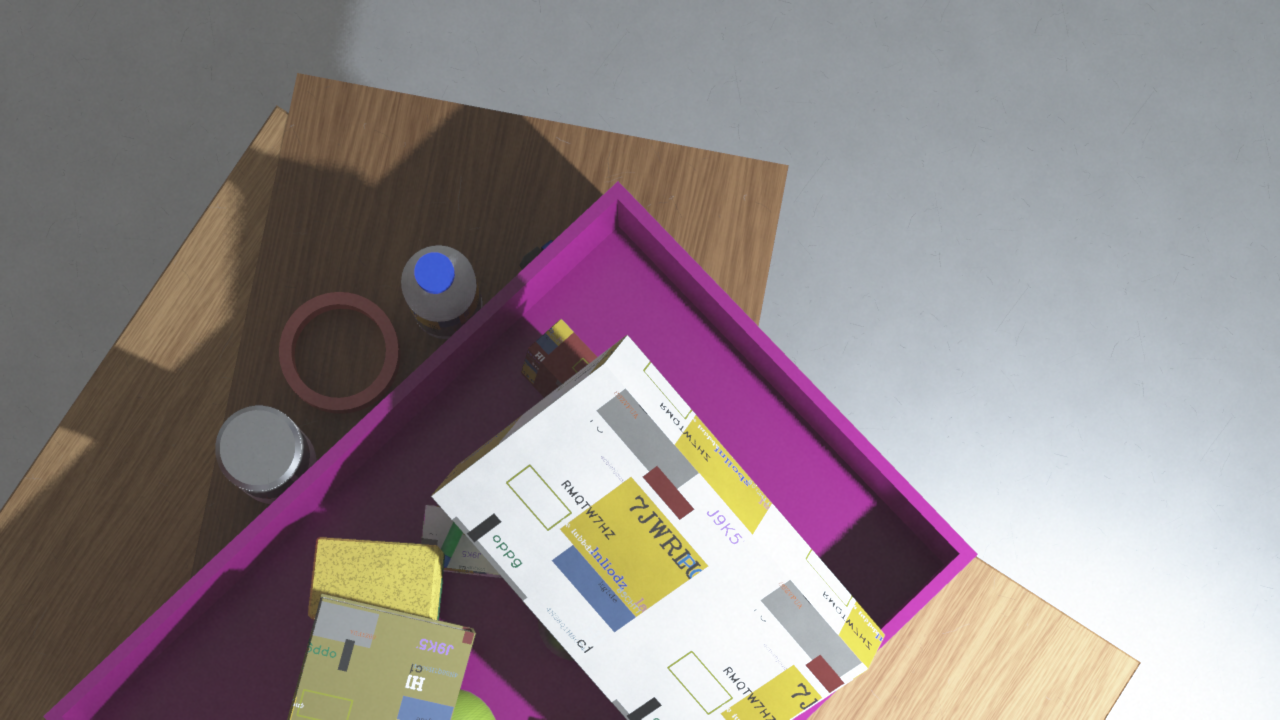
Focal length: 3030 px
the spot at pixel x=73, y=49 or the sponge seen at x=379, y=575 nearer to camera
the sponge seen at x=379, y=575
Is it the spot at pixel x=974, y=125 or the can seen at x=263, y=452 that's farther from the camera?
the spot at pixel x=974, y=125
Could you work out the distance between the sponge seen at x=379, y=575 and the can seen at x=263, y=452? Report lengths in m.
around 0.13 metres
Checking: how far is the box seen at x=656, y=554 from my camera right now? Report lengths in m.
around 2.25 metres
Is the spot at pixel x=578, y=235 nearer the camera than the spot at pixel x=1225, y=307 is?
yep
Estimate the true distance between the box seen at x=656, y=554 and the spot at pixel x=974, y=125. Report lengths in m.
around 1.05 metres
